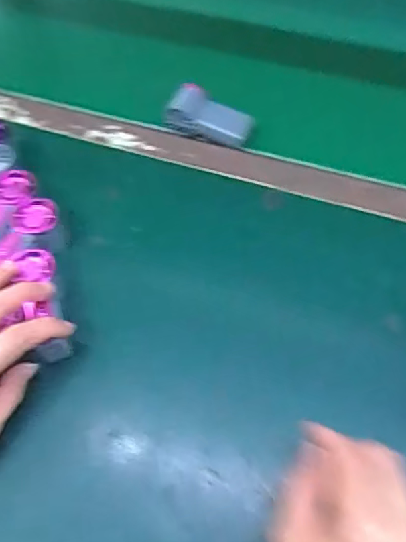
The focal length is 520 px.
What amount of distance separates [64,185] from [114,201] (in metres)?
0.053

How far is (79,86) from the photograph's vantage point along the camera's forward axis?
876 millimetres

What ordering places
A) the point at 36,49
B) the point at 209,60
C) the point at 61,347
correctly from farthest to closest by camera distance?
1. the point at 36,49
2. the point at 209,60
3. the point at 61,347

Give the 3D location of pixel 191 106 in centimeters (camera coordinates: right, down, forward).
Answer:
(-1.2, -18.6, 58.9)

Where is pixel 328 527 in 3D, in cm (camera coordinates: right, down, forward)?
(7.2, 14.8, 30.2)

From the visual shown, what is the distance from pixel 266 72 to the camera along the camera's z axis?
29.38 inches

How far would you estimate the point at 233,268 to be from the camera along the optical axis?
19.88 inches

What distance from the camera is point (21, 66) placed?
34.36 inches

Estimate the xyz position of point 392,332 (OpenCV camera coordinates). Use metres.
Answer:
(0.173, 0.056, 0.471)

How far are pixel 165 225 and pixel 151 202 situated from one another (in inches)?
1.24

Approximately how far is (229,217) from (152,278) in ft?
0.316

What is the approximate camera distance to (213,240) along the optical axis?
1.676ft

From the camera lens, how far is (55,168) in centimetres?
55.4

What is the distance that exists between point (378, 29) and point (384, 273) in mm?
512

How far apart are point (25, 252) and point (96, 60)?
0.482 metres

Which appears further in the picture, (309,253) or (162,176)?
(162,176)

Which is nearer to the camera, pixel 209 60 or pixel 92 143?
pixel 92 143

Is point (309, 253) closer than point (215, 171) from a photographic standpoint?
Yes

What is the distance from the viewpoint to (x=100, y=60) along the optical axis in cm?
82.3

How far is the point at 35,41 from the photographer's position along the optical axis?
83.8cm

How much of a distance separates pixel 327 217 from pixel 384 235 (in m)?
0.059

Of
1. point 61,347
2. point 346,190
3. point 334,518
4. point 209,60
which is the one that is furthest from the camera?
point 209,60

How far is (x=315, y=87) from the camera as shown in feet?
2.378
